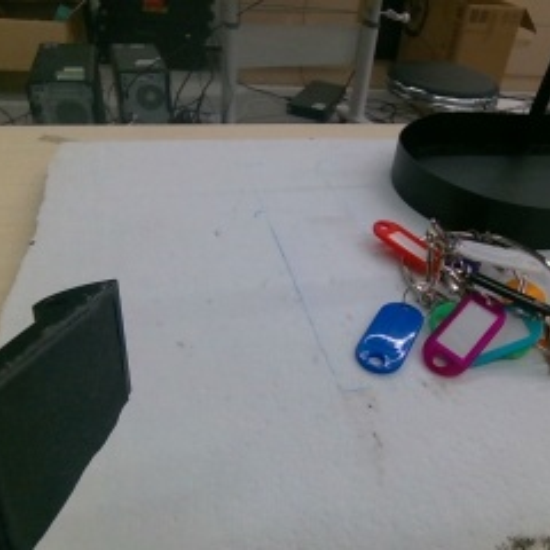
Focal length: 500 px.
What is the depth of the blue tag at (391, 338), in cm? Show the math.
Actual size ≈ 2.0 cm
Opposite edges: (369, 328), (408, 347)
Size in pixels = √((408 − 369)² + (347 − 328)²) = 43 px
Depth = focal length × actual size / size in pixels = 500 × 2.0 / 43 = 23.3 cm
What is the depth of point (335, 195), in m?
0.342
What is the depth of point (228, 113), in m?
1.871
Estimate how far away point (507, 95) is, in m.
2.511
